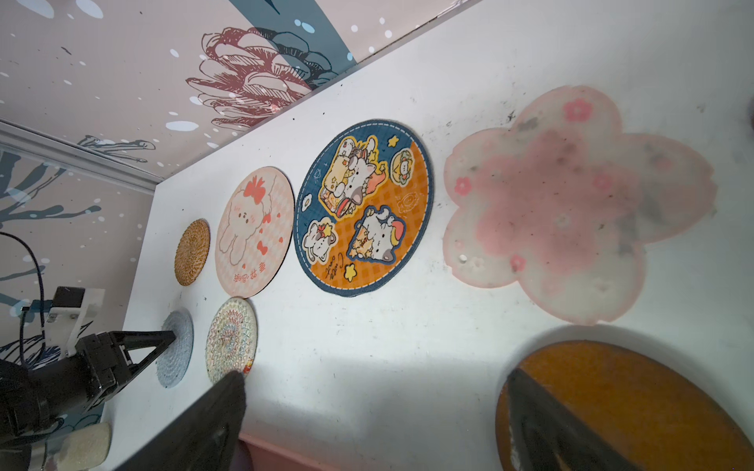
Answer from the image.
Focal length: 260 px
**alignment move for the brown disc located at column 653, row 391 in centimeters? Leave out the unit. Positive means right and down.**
(14.3, 4.2)

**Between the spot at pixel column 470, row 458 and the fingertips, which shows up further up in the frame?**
the fingertips

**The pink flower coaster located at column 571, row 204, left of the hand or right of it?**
right

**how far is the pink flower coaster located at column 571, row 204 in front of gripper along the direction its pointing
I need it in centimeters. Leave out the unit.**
10.7

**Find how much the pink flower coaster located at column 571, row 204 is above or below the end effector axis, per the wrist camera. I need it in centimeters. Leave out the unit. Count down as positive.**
-2.4

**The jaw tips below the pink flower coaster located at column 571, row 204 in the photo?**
yes

